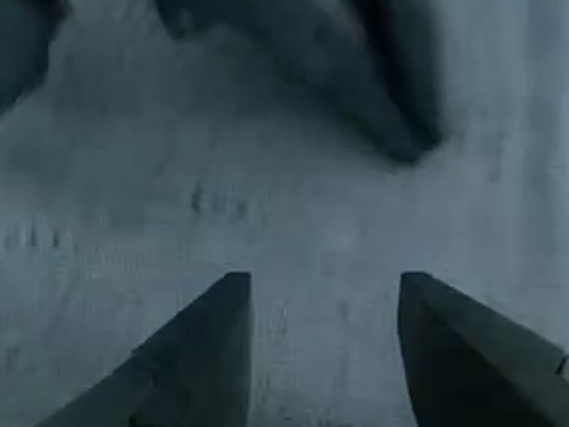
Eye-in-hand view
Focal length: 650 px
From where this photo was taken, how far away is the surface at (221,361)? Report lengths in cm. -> ~7.3 cm
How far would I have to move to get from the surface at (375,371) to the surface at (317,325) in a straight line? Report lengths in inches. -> ~0.7 in
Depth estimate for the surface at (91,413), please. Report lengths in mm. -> ~61 mm
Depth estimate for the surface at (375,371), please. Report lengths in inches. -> ~6.4 in
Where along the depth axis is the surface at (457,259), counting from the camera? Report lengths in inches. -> ~6.8 in
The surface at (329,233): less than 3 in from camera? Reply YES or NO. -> NO
